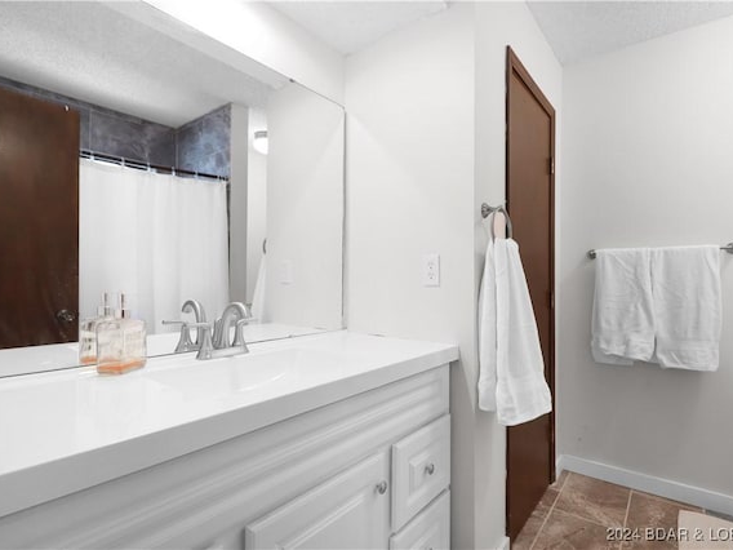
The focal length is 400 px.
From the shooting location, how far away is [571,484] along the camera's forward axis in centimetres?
213

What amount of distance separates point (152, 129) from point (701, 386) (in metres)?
2.56

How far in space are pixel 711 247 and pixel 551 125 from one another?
0.96m

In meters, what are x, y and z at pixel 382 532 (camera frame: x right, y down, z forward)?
(0.04, 0.67, 1.04)

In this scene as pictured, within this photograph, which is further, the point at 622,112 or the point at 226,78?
the point at 622,112

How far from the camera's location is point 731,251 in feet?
5.95

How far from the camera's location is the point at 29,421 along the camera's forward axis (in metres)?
0.68

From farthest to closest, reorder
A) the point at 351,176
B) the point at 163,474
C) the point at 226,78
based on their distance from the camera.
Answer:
the point at 351,176, the point at 226,78, the point at 163,474

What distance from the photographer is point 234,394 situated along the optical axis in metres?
0.84

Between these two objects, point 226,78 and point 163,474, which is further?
point 226,78

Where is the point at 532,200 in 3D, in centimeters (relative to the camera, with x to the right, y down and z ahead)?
(79, -35, 187)

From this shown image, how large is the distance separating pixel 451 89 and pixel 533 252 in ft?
2.87

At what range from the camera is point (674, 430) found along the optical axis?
6.48 ft

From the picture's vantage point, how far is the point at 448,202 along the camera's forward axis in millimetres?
1402

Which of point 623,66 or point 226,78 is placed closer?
point 226,78

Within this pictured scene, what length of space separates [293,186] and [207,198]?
0.39 meters

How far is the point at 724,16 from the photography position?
1.84m

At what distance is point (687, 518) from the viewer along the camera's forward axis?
1.44 metres

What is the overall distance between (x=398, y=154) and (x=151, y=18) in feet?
2.84

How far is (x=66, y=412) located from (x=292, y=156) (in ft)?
3.90

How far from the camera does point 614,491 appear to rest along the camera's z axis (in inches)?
81.1

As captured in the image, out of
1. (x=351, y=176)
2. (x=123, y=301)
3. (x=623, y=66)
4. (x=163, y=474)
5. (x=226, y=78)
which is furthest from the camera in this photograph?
(x=623, y=66)

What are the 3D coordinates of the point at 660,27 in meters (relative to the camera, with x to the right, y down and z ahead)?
(1.45, -1.22, 1.94)
